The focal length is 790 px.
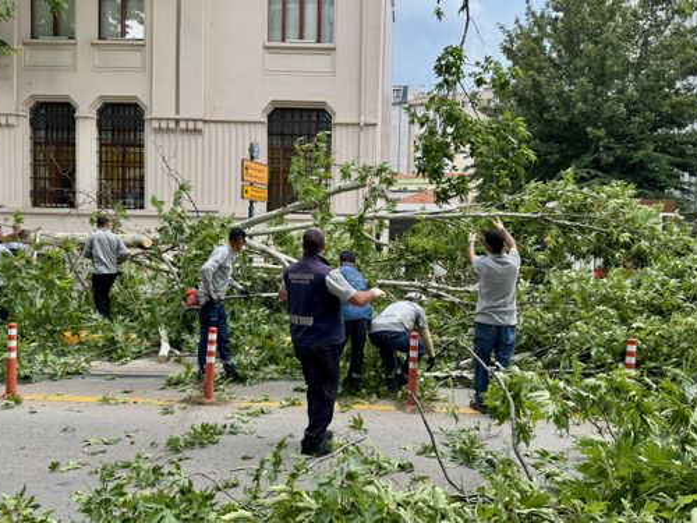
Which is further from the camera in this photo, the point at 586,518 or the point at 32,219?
the point at 32,219

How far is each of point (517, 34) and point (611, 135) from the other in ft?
15.2

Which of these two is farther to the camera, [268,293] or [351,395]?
[268,293]

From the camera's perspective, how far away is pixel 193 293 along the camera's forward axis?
9257 millimetres

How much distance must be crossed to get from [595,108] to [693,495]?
2254 centimetres

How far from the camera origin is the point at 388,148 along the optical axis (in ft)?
72.5

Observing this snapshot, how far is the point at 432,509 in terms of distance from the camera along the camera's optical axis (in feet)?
11.9

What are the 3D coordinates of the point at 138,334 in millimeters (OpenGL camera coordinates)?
(-2813, -972, -10684)

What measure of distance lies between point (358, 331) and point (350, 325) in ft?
0.36

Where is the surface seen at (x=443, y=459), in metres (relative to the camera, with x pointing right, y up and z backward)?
(0.74, -1.53, -6.14)

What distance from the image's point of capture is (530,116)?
25.7 m

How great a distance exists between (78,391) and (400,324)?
11.7 feet

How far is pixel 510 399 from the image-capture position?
15.1 feet

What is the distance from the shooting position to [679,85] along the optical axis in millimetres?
27547

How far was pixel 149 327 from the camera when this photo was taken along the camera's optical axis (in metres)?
10.7

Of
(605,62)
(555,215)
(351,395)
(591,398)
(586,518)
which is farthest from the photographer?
(605,62)

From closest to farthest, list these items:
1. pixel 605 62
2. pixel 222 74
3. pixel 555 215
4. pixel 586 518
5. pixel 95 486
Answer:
pixel 586 518
pixel 95 486
pixel 555 215
pixel 222 74
pixel 605 62

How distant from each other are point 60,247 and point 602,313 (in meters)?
7.34

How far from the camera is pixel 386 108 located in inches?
892

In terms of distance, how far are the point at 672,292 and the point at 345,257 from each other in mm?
3936

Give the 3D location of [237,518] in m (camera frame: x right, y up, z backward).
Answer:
(-0.51, -1.19, -3.68)

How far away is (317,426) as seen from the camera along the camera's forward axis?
6269mm

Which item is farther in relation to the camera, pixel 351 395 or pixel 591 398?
pixel 351 395
